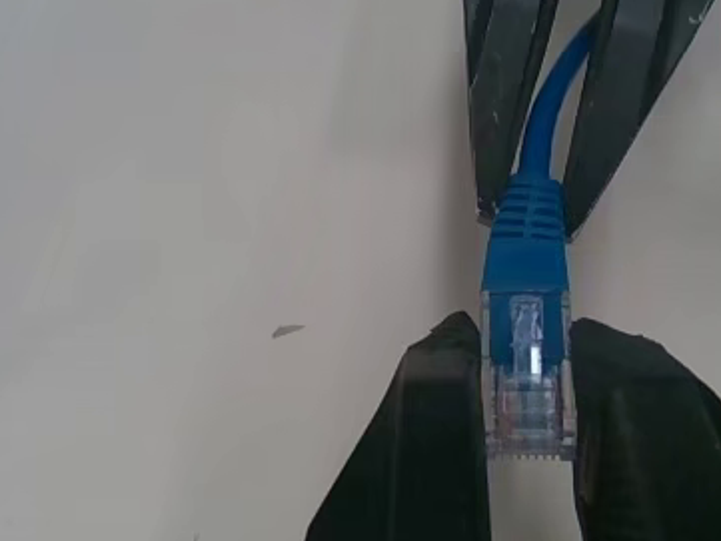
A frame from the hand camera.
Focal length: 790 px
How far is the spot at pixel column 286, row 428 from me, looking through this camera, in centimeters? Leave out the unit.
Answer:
14.7
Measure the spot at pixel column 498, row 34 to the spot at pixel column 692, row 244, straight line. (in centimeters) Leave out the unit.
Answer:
7.6
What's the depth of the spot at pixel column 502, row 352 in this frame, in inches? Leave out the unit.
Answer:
3.6
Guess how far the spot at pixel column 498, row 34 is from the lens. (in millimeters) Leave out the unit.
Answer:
108
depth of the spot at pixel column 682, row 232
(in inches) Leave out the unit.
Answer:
6.3
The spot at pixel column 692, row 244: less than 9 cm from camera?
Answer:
no
